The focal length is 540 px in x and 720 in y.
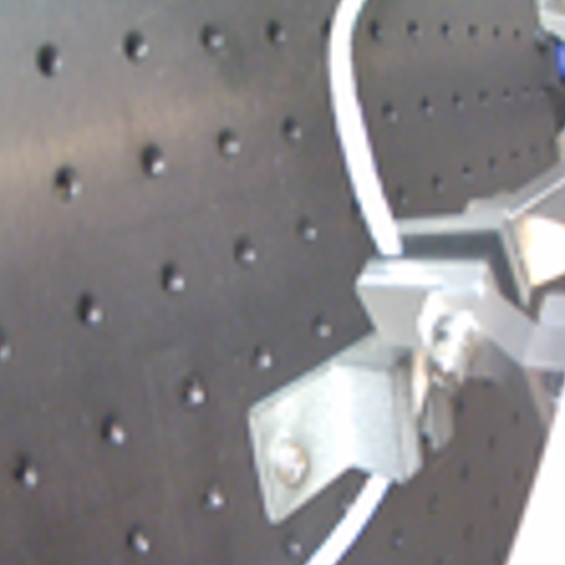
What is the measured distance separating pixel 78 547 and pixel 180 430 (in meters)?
0.04

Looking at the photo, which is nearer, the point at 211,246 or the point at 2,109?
the point at 2,109

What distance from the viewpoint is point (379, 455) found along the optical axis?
0.560 feet

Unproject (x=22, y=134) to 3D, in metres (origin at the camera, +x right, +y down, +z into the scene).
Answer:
(-0.064, -0.028, 0.122)

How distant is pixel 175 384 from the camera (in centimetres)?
14.8

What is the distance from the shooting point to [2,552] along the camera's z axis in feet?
0.39

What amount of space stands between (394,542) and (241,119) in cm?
13.8

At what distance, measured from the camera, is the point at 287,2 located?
17.2cm

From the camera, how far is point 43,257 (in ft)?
0.41

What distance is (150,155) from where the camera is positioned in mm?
149

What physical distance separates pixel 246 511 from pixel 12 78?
0.12 m

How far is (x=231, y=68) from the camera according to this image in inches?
6.26

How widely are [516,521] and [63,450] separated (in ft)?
0.78

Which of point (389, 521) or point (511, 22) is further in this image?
point (511, 22)

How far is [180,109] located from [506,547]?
0.23 meters

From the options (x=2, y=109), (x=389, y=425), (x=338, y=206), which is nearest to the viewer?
(x=2, y=109)

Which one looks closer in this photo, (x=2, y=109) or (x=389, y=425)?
(x=2, y=109)

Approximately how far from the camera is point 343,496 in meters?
0.19

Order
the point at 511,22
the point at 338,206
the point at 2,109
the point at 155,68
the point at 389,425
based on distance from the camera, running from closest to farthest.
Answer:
the point at 2,109 < the point at 155,68 < the point at 389,425 < the point at 338,206 < the point at 511,22

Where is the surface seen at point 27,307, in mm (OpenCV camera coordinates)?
(-63, 5, 124)

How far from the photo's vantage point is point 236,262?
0.543 feet

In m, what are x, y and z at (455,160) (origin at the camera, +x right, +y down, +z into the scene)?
(0.076, -0.040, 0.227)

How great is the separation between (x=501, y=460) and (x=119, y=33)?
0.740 ft
